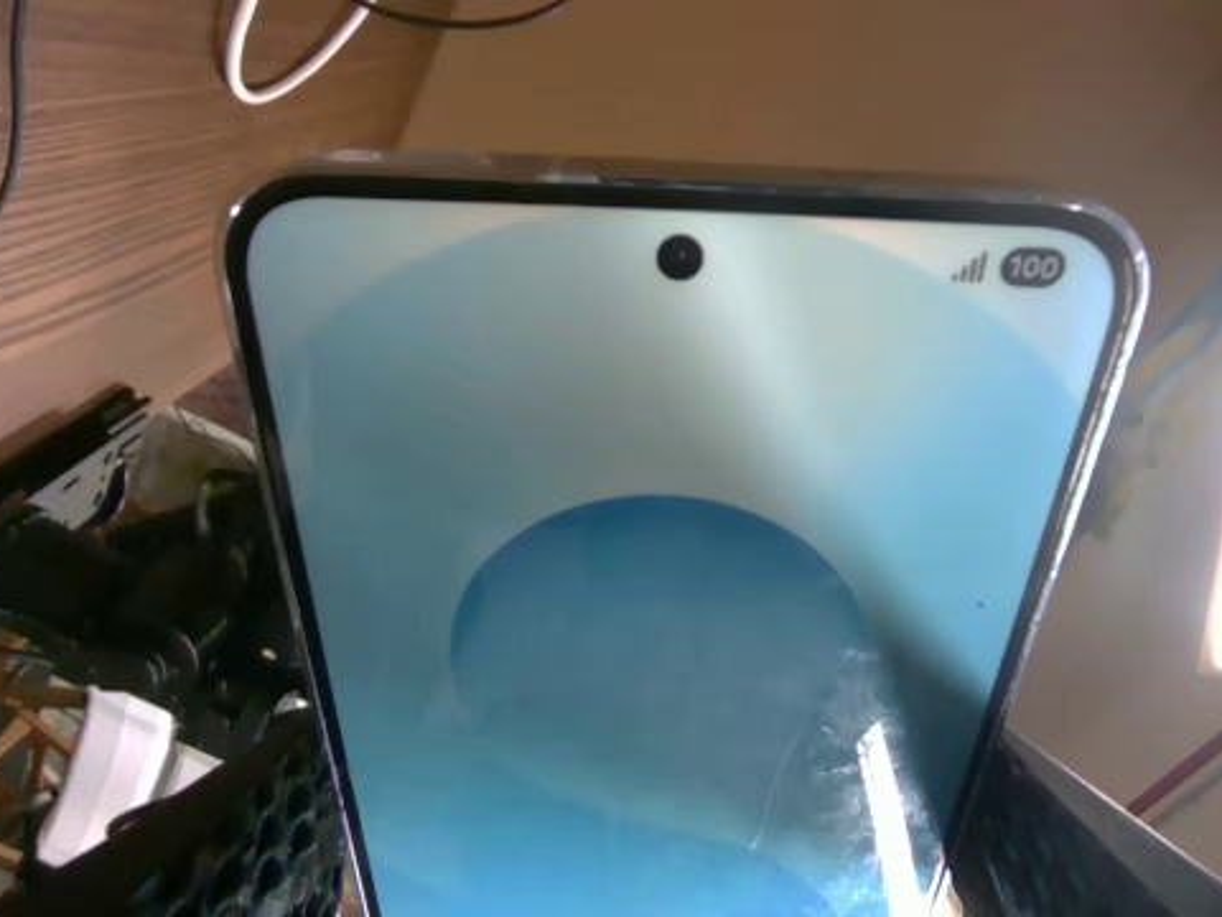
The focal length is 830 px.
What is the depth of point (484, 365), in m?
0.069
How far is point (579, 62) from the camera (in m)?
0.785
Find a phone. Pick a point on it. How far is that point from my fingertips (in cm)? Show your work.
Where the fingertips would meet: at (647, 753), depth ≈ 9.5 cm
Phone: at (681, 416), depth ≈ 7.0 cm
Forward = object depth − fingertip depth = 7.0 − 9.5 = -2.5 cm
Right of the fingertips ≈ 0.3 cm
Down from the fingertips ≈ -3.8 cm
Total distance = √(forward² + right² + down²) = √((-2.5)² + 0.3² + (-3.8)²) = 4.6 cm
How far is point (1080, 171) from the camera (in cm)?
78.8
